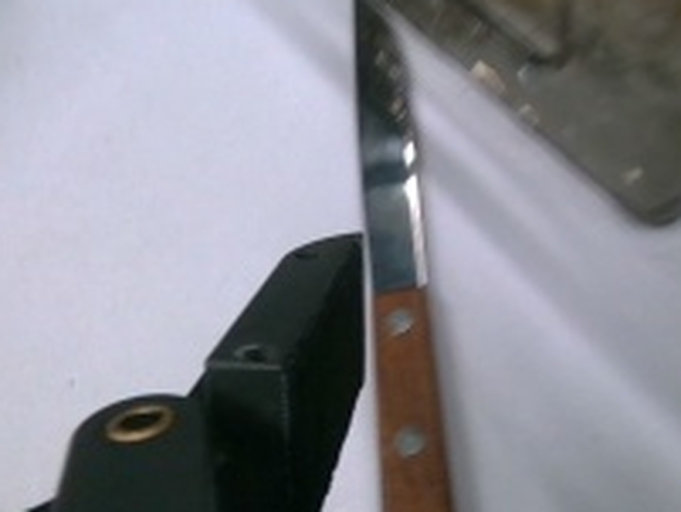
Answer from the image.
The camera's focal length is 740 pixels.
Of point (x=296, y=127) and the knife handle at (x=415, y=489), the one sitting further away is point (x=296, y=127).
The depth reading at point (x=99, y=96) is 23 cm.
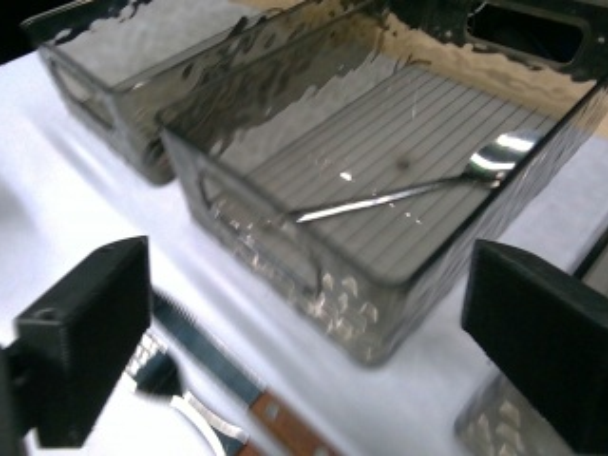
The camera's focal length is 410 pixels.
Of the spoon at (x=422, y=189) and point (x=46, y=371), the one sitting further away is the spoon at (x=422, y=189).
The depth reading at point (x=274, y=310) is 22 cm.
